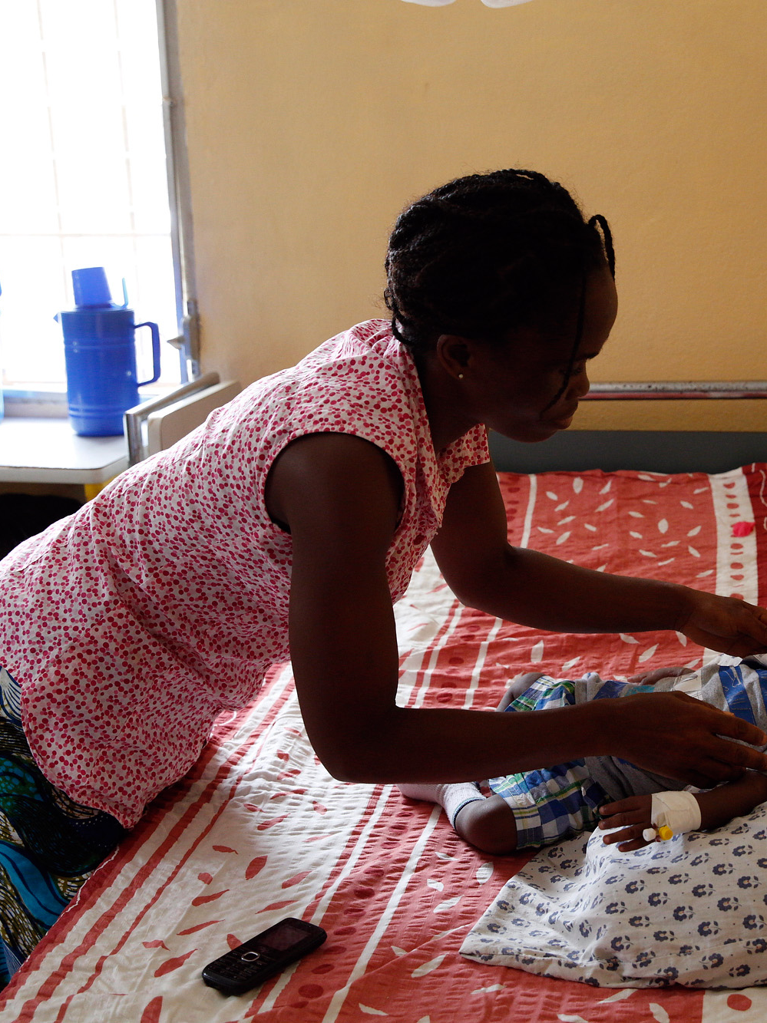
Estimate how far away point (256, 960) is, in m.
1.232
